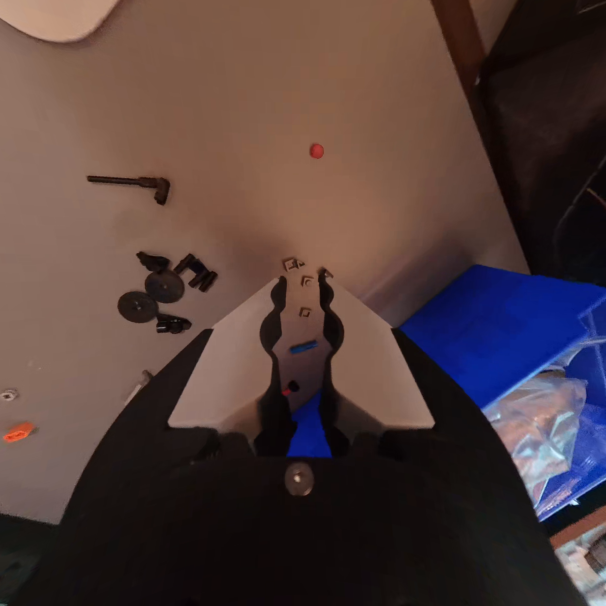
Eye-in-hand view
[request] what depth is the black axle at <117, 181> at
(in millimetres)
[reply] 144 mm
[request] Checking: how far is the point at <578, 33> from my camera right now? (in millimetres)
[reply] 114 mm
[request] Am I right that the point at <24, 456> is closer to the camera than the blue bin at <491, 328>, or not? Reply YES or NO.
[reply] NO
[request] Please give distance of the blue bin at <491, 328> from the black axle at <117, 181>. (in millimetres)
[reply] 251 mm
[request] Kindly provide the distance between the point at <223, 396> and the red stud at <316, 151>. (in millimetres)
[reply] 154 mm
